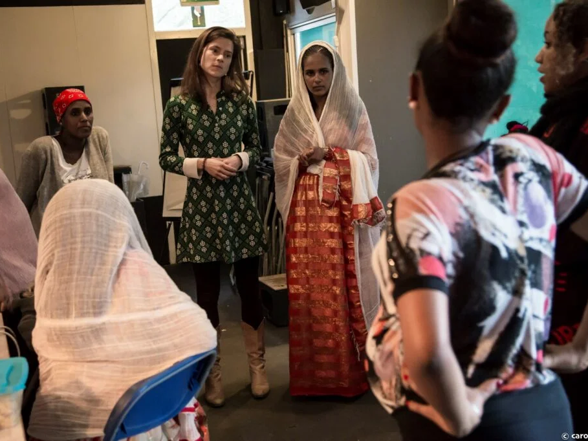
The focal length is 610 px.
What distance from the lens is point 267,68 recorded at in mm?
4842

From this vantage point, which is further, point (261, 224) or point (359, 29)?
point (359, 29)

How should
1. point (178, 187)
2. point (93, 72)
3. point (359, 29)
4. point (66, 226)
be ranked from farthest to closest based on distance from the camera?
point (93, 72) → point (178, 187) → point (359, 29) → point (66, 226)

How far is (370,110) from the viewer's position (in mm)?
3130

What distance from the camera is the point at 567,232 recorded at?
1.18 metres

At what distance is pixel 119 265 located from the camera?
1.34 meters

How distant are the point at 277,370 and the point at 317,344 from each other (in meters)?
0.47

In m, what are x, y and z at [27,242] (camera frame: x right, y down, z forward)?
(-0.85, 0.07, 1.93)

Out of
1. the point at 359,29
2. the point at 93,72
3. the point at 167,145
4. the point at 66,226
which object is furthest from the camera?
the point at 93,72

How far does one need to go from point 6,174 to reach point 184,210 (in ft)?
8.98

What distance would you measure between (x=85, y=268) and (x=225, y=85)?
1.42 meters

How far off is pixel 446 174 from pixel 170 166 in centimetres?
183

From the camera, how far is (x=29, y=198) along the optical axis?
2.74m

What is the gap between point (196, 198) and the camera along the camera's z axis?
8.21ft

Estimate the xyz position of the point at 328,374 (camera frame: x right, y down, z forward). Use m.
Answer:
(0.15, 0.64, 2.55)

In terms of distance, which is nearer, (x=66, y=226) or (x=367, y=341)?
(x=367, y=341)

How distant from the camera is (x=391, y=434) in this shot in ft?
7.49

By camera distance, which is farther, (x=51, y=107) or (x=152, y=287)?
(x=51, y=107)

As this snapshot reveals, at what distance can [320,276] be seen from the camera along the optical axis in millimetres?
2507

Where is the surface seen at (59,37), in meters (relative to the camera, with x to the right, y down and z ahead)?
(-1.81, -1.42, 4.69)

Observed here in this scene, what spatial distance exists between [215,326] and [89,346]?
51.1 inches

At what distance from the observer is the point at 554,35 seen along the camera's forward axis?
1.30 meters

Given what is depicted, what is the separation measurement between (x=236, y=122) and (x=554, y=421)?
74.8 inches
